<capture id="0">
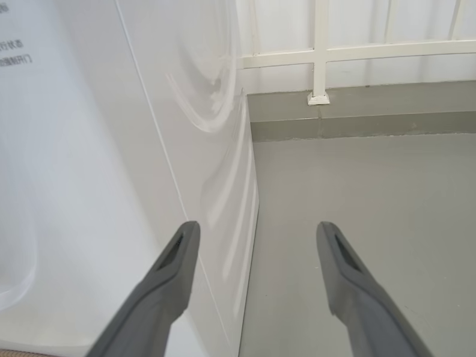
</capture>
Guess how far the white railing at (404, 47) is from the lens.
The camera is 98.0 cm from the white railing at (404, 47).
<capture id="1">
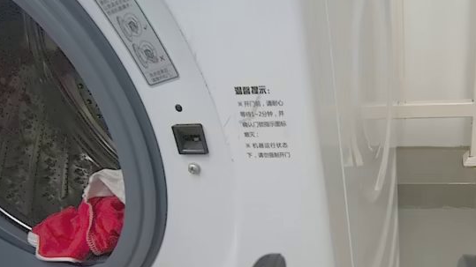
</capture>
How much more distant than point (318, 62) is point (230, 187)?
5.3 cm behind.
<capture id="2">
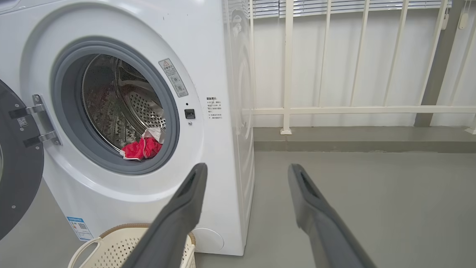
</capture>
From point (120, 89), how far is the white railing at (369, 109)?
The distance is about 141.0 cm.
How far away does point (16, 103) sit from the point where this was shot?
Point (16, 103) sits about 48.1 cm away.
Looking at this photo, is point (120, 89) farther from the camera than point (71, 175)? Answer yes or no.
yes
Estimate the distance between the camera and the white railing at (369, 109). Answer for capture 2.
I'd say 130.2 cm.
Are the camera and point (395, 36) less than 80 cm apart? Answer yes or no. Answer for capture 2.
no
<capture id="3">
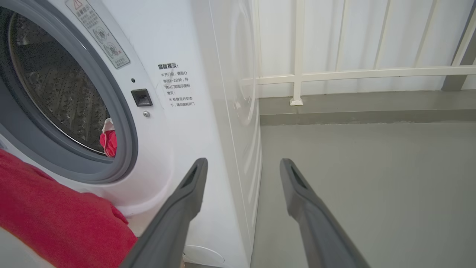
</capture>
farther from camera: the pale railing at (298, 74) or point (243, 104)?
It's the pale railing at (298, 74).
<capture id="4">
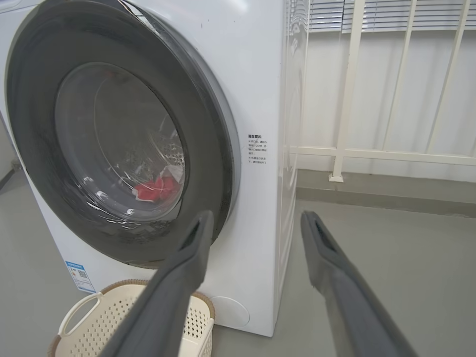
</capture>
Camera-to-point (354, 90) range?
I'd estimate 124.9 cm.
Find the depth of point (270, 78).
Around 35.2 cm.
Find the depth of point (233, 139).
38.2 cm from the camera.
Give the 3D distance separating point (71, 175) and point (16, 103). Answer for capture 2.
That's roughly 22.4 cm.
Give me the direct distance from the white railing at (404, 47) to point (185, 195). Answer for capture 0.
It comes to 103.9 cm.
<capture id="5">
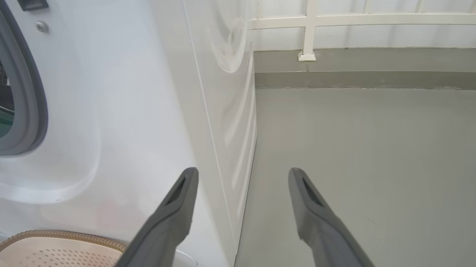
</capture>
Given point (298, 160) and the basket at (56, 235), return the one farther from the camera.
Point (298, 160).
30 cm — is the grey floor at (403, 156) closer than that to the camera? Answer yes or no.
no
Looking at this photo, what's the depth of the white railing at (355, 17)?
I'd estimate 97.6 cm.
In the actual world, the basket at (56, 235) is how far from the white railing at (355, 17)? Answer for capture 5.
Approximately 120.3 cm.
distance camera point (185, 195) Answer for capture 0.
Estimated at 25.1 cm.
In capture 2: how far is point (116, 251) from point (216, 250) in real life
I get 31.1 cm.
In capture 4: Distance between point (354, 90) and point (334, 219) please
That's roughly 67.7 cm.
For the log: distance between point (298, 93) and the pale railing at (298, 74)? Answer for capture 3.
It comes to 11.6 cm.
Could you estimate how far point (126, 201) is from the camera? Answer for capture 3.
It's 39.1 cm away.
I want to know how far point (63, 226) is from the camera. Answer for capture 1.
The depth is 53.1 cm.
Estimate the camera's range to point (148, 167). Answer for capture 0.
19.5 cm or so.
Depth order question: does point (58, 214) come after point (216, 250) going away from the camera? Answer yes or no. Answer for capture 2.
yes
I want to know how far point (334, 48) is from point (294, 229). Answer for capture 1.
approx 12.9 cm
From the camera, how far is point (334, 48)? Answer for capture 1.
That's 31.0 cm.
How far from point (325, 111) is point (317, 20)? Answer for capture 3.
The distance is about 49.3 cm.
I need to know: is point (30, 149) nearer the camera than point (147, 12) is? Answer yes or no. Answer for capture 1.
no
